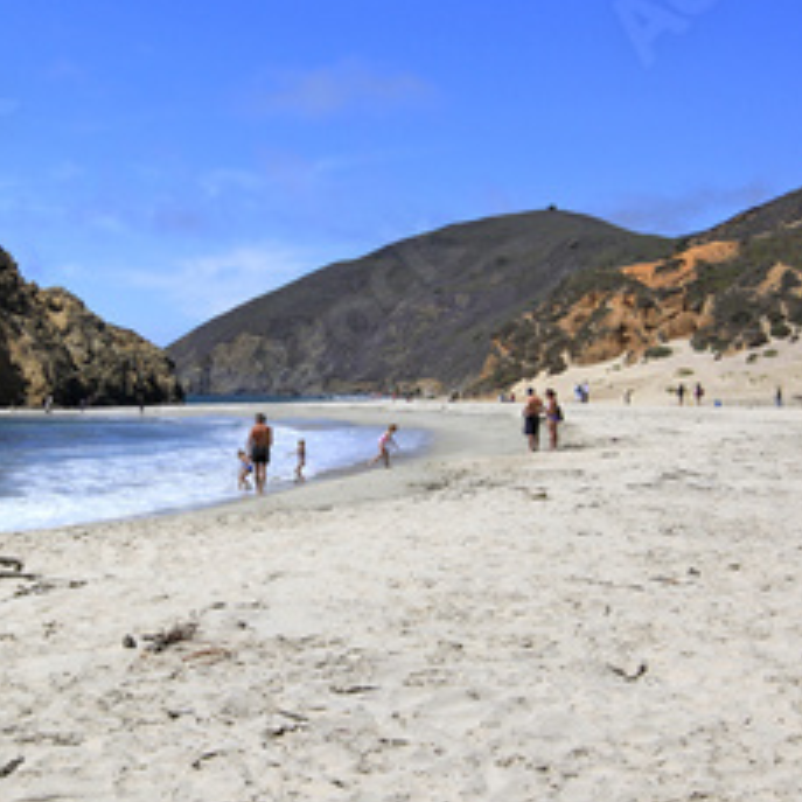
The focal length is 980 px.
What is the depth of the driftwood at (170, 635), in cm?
563.3
